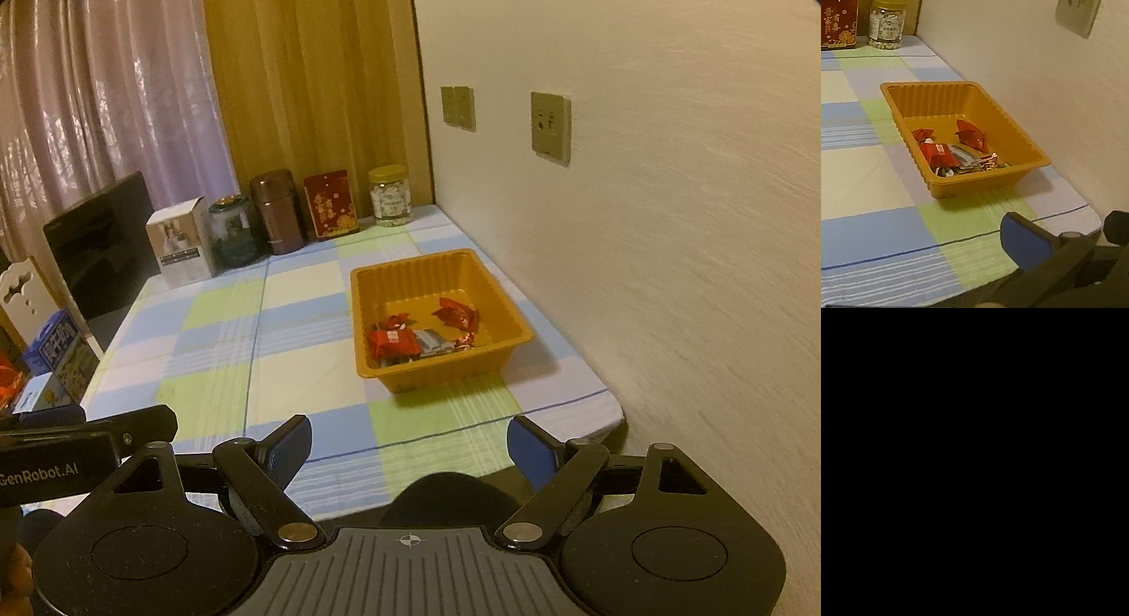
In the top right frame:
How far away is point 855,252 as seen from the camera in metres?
0.389

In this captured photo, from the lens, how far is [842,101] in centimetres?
64.2

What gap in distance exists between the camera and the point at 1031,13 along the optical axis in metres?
0.631

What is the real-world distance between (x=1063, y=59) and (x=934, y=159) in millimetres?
303

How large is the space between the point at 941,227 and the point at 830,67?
20.06 inches

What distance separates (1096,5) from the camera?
1.653 ft

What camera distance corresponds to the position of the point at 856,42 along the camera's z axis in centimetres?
87.3

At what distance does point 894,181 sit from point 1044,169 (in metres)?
0.287

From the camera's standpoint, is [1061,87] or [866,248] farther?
[1061,87]

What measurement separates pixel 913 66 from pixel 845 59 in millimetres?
176

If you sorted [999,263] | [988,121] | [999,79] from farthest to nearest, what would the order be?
[999,79]
[988,121]
[999,263]

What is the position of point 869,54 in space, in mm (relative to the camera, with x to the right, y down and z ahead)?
(-274, -266, 840)

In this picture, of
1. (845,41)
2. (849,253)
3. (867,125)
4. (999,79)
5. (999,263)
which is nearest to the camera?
(849,253)

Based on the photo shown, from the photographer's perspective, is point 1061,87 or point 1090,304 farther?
point 1061,87

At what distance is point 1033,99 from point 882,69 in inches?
14.82

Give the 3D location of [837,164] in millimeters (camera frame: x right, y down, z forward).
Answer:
(-213, 18, 498)

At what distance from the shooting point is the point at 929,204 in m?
0.489

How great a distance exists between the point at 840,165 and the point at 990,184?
23.6cm

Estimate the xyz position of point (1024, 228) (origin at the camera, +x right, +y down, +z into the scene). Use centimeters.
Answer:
(2.0, 2.8, 12.7)

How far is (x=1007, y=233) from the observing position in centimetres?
14.0

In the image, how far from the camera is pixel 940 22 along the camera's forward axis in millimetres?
904

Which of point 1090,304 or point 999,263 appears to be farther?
point 999,263

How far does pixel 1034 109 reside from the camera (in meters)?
0.674
